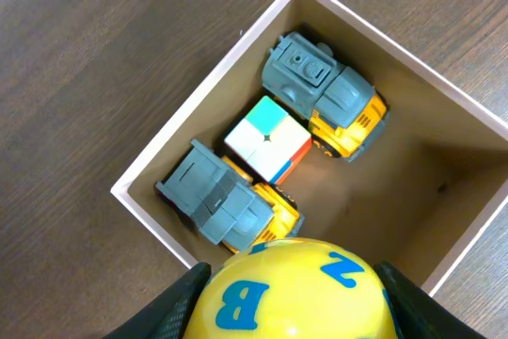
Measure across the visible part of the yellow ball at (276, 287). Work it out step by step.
Real size ≈ 4.5 cm
Edge pixels: (204, 288), (383, 287)
Size in pixels = sqrt((383 - 204)^2 + (288 - 287)^2) = 179 px
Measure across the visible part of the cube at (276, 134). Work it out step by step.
Real size ≈ 4.9 cm
Edge pixels: (249, 164), (292, 118)
Size in pixels = sqrt((292 - 249)^2 + (164 - 118)^2) = 63 px
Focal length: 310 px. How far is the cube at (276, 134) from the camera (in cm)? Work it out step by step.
Depth = focal length * real size / size in pixels = 310 * 4.9 / 63 = 24.1 cm
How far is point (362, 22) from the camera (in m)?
0.199
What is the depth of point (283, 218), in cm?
23.9
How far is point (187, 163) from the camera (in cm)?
23.0
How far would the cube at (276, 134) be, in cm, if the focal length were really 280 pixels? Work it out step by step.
Depth = focal length * real size / size in pixels = 280 * 4.9 / 63 = 21.8 cm
